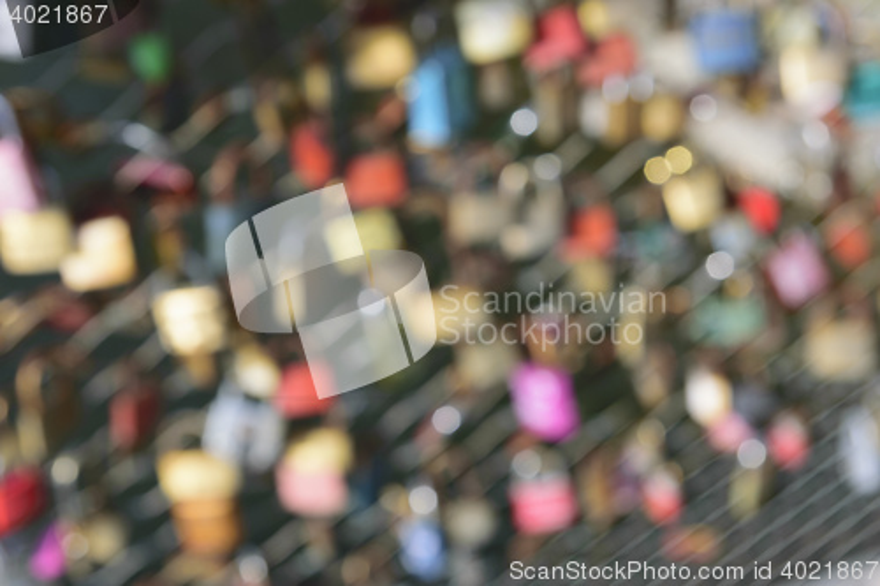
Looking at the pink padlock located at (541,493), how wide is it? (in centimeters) Maybe 3.8 cm.
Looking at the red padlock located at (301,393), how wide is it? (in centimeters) Maybe 3.1 cm.
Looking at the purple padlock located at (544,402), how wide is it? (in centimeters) Maybe 3.8 cm.
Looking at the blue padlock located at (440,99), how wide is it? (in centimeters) Maybe 3.3 cm.
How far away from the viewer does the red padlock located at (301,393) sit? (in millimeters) It's about 782 mm away.
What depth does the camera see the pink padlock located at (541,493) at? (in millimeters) 829 mm or so.
